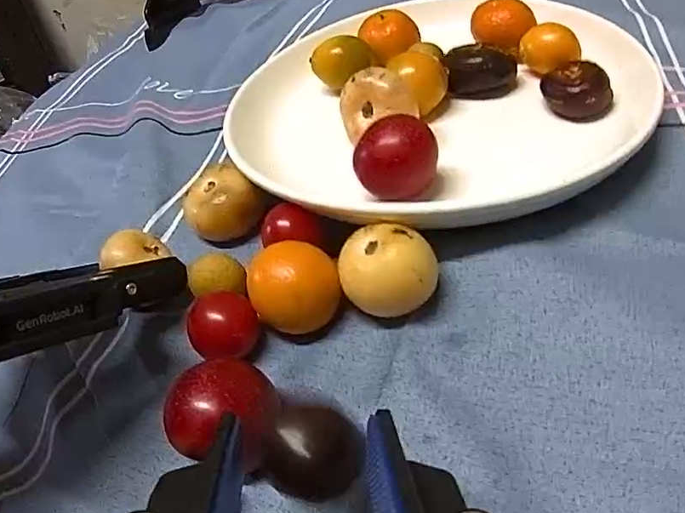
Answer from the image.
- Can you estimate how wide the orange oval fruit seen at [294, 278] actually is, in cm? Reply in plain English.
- Side to side, the width of the orange oval fruit seen at [294, 278] is about 3.7 cm.
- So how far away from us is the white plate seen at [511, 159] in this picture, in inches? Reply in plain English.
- The camera sees the white plate seen at [511, 159] at a depth of 9.6 in.
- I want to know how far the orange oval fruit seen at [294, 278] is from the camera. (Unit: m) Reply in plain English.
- Measured from the camera, the orange oval fruit seen at [294, 278] is 0.203 m away.
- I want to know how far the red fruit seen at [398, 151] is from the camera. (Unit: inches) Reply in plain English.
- Measured from the camera, the red fruit seen at [398, 151] is 8.7 in away.
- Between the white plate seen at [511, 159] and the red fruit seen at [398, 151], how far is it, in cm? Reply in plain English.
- The real-world distance between the red fruit seen at [398, 151] and the white plate seen at [511, 159] is approximately 6.8 cm.
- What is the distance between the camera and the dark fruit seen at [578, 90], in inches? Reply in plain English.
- The dark fruit seen at [578, 90] is at a depth of 9.3 in.
